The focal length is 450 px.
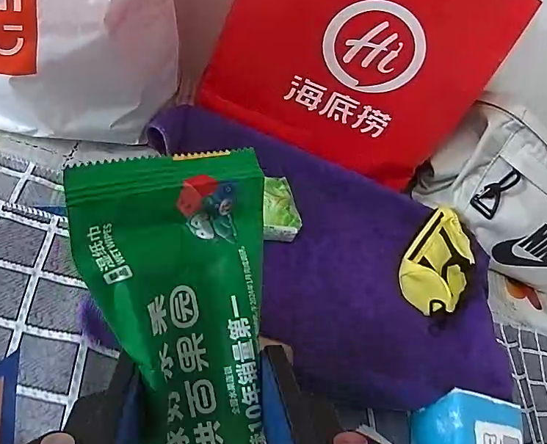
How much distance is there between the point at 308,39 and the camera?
33.8cm

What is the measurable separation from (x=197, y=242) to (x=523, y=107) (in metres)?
0.424

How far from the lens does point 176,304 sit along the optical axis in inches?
4.16

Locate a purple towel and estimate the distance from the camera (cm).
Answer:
(349,293), 37.3 cm

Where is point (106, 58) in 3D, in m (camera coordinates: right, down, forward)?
(-0.107, -0.110, 0.270)

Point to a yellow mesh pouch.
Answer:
(435, 265)

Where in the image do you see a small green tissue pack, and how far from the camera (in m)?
(280, 219), 0.355 m

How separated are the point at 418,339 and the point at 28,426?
1.049ft

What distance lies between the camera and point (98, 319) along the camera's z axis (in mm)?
246

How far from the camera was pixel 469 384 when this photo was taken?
0.359 m

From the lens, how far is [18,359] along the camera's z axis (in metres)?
0.225

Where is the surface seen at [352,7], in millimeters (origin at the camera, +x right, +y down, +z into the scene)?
(65, -163, 315)

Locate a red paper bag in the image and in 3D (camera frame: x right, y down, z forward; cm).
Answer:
[363, 28], at (7.5, -15.1, 32.8)

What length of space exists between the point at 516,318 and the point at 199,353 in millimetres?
508

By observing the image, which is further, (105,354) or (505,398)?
(505,398)

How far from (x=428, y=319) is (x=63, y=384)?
1.051 ft

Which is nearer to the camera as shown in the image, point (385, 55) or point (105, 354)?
point (105, 354)

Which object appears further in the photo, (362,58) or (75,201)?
(362,58)

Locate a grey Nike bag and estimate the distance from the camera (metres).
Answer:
(532, 212), 0.451 metres

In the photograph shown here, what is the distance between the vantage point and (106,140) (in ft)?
1.120

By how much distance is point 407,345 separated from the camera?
0.372 meters

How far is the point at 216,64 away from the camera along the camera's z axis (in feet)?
1.193
